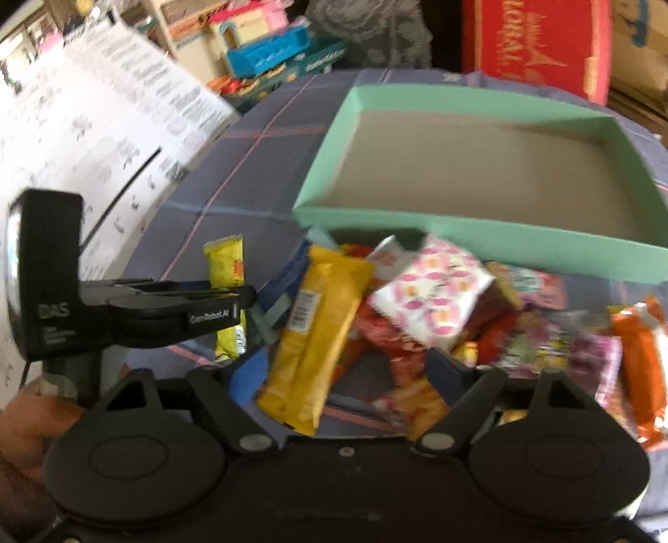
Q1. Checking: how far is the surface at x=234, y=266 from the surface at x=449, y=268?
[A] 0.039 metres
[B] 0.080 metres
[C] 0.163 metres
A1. C

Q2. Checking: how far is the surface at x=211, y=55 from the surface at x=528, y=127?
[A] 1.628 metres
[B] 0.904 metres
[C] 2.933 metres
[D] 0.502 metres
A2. B

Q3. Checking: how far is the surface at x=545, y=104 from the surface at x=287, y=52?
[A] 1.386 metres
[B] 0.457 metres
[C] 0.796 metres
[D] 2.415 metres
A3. C

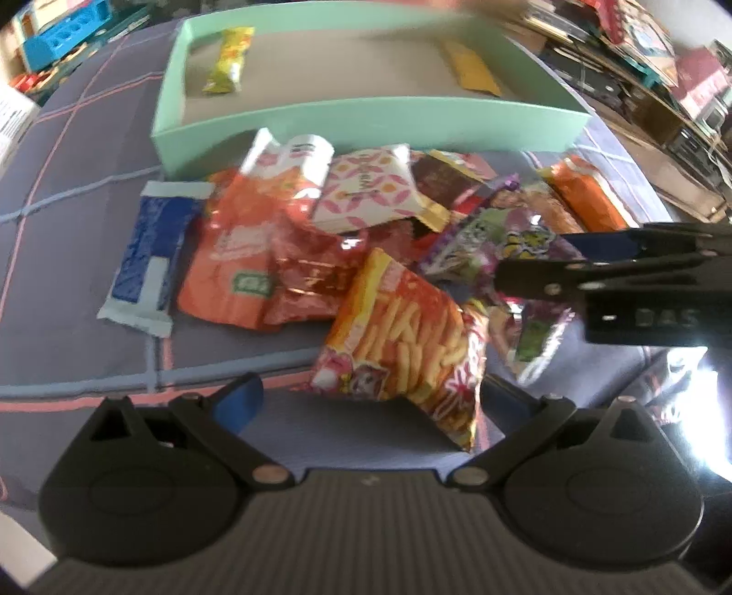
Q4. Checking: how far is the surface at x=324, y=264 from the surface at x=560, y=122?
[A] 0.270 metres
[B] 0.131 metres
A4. A

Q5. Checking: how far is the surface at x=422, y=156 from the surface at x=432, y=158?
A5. 0.007 metres

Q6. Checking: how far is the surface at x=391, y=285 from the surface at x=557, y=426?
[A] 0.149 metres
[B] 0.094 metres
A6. B

